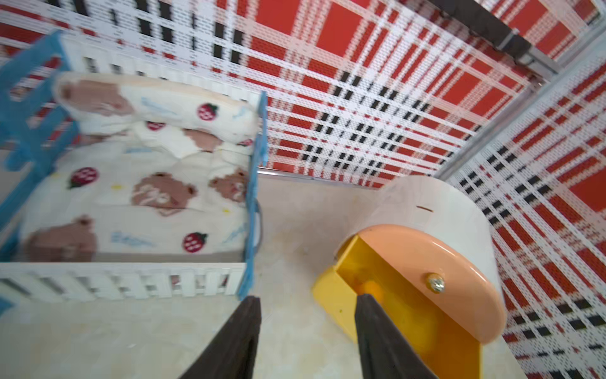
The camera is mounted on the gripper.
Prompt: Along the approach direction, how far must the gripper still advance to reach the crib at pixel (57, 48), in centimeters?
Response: about 27.4 cm

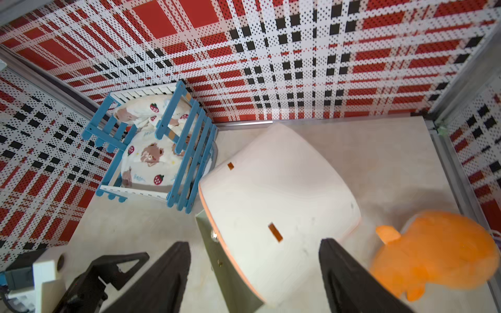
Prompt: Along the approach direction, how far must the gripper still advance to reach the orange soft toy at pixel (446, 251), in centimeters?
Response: about 12.2 cm

